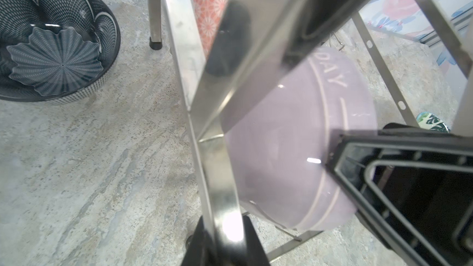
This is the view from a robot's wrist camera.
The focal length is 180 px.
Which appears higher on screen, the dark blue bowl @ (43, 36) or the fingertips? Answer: The dark blue bowl @ (43, 36) is higher in the photo.
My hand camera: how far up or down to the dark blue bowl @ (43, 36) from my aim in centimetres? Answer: Move 7.5 centimetres up.
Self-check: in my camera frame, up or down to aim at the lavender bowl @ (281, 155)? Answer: Looks like up.
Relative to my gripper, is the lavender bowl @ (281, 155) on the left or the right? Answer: Right.
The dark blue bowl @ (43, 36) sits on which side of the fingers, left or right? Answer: It's left for the dark blue bowl @ (43, 36).
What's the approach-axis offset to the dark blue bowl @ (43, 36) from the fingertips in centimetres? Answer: Approximately 13.9 centimetres.
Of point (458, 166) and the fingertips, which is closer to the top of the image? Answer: Point (458, 166) is closer to the top edge than the fingertips.
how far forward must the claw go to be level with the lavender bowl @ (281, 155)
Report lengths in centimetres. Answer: About 0.6 centimetres.
